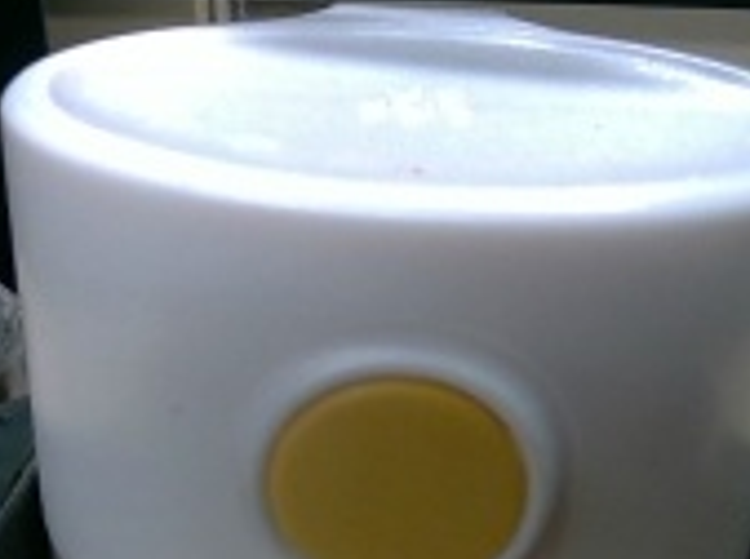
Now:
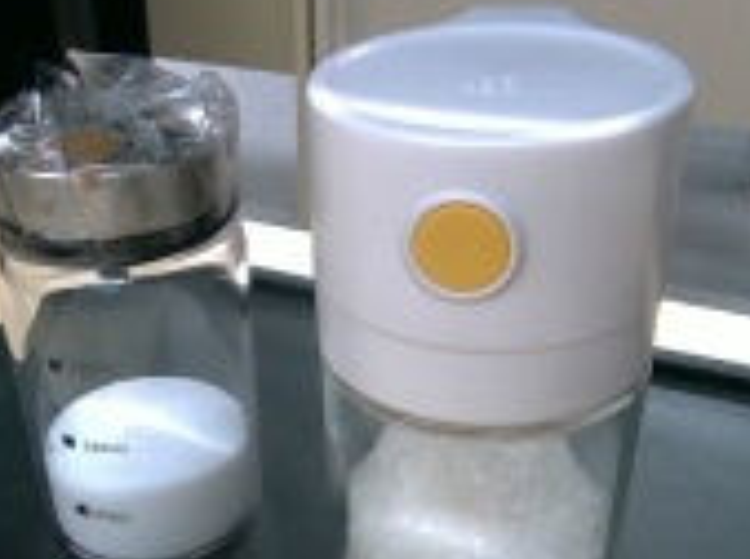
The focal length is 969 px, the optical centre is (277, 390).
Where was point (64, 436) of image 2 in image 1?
out of view
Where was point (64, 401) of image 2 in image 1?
out of view
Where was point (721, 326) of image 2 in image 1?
hidden
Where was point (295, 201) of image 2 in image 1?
hidden
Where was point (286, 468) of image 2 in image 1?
out of view
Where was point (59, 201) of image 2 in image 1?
out of view
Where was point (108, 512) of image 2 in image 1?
out of view
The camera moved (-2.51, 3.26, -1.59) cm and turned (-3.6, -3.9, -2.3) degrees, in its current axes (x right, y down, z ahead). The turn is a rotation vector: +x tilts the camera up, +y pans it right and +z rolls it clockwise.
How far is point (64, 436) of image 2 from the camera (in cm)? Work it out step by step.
In image 1: out of view, so can't triangulate
Estimated depth ≈ 22.5 cm
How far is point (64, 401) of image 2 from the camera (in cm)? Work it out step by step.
In image 1: out of view, so can't triangulate
Estimated depth ≈ 21.9 cm
